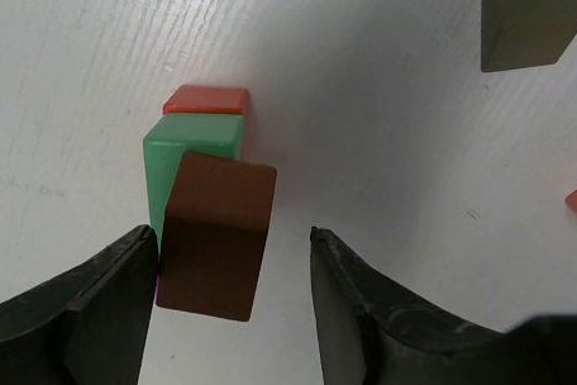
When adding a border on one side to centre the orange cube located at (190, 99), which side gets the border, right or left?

Left

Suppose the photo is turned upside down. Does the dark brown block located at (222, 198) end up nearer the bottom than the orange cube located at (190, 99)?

No

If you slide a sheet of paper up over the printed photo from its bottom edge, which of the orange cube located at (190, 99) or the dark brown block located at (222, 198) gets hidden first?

The dark brown block

